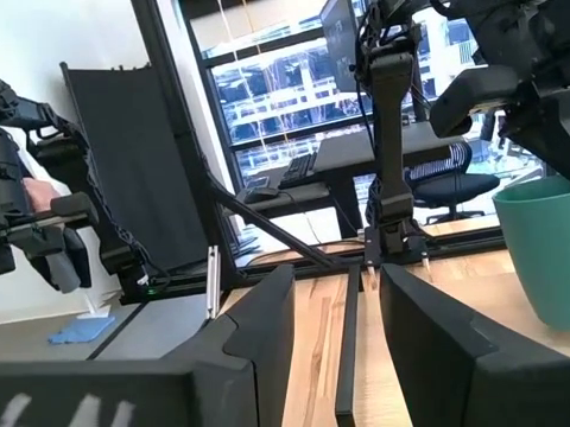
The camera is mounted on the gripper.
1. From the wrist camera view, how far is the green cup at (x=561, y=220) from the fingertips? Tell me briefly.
204 millimetres, roughly.
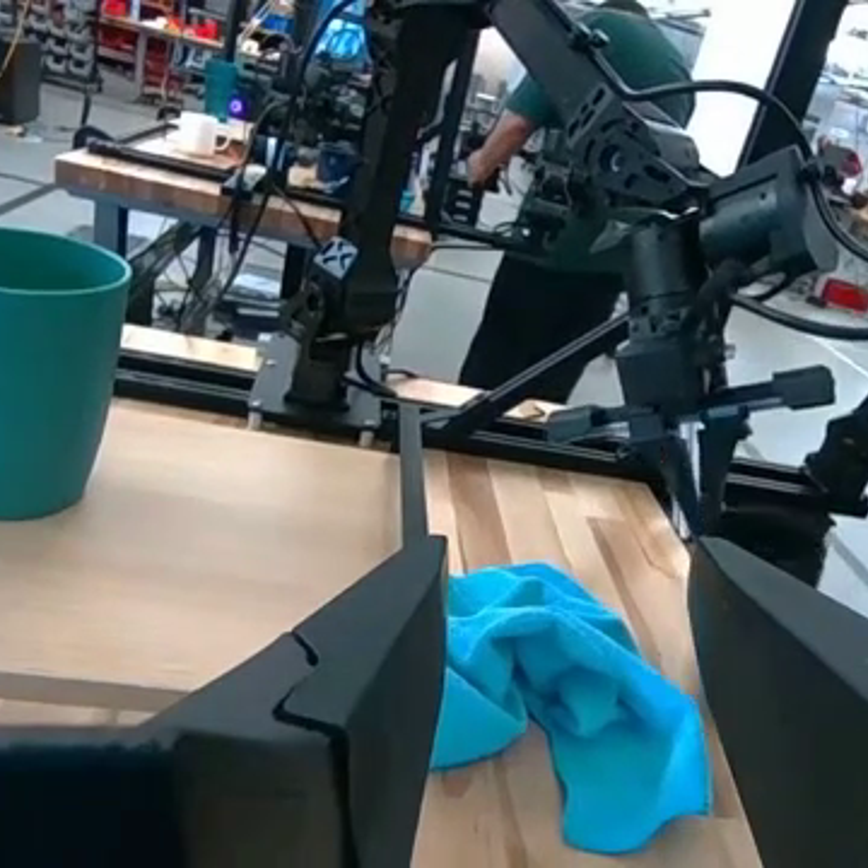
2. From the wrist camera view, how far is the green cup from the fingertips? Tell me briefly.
252 millimetres, roughly.
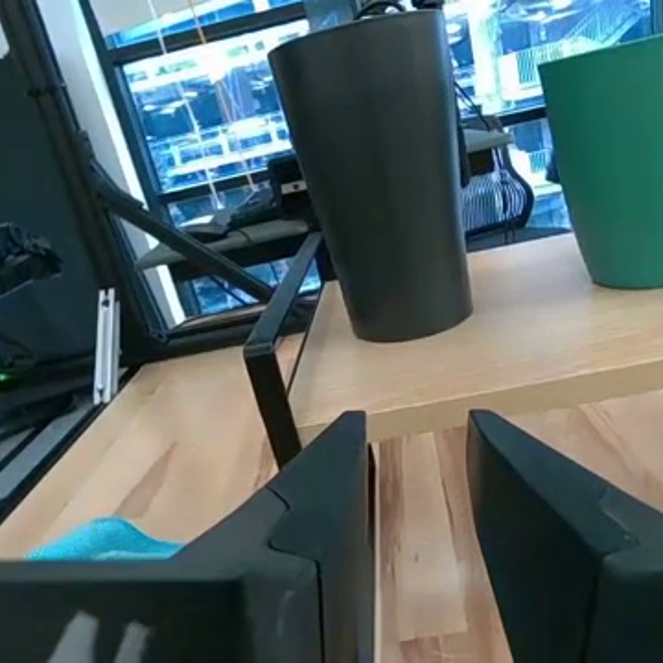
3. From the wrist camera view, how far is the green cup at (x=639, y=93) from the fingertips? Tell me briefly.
187 millimetres, roughly.
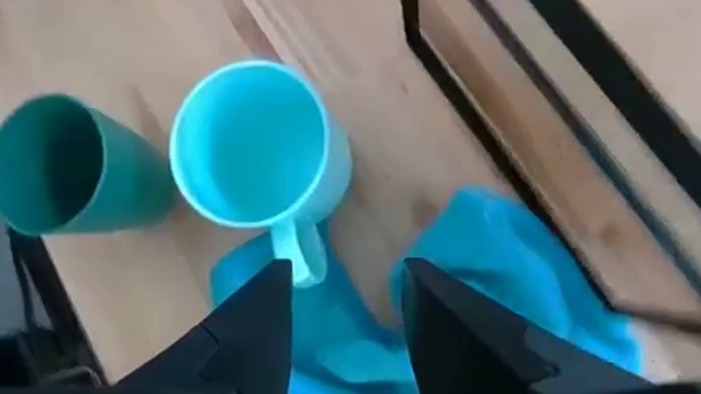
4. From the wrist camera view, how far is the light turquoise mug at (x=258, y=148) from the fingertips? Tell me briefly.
243 millimetres, roughly.
